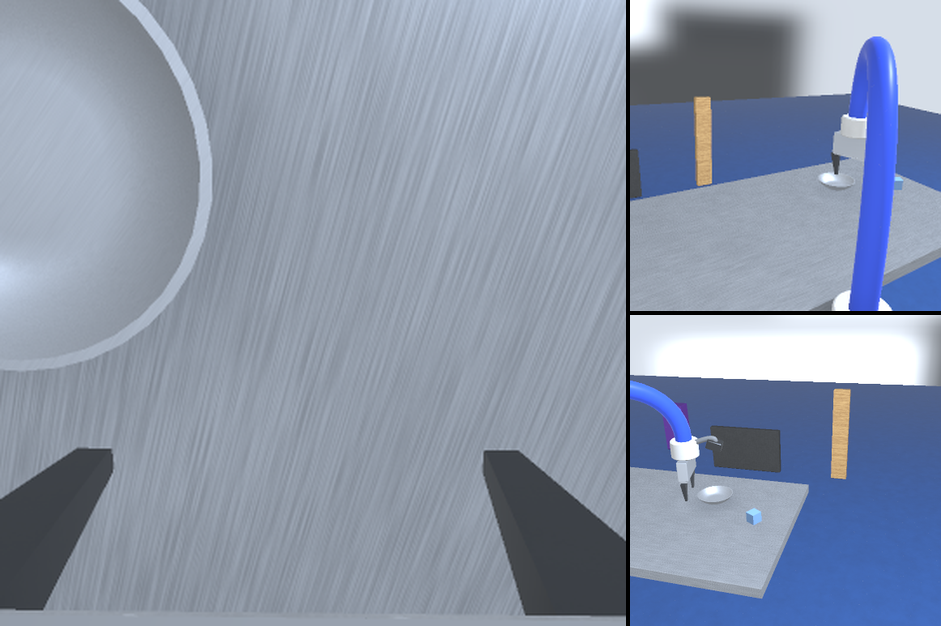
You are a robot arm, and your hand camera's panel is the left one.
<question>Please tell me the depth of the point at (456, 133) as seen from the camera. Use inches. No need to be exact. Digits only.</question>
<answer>8</answer>
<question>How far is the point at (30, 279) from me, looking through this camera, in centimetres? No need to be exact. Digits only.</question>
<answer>20</answer>
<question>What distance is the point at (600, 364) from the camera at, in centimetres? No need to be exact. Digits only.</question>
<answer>21</answer>
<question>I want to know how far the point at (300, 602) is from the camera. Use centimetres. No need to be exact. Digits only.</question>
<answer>24</answer>
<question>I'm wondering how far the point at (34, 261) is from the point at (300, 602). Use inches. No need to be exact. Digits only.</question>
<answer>5</answer>
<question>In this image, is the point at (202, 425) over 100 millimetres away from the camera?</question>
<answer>Yes</answer>
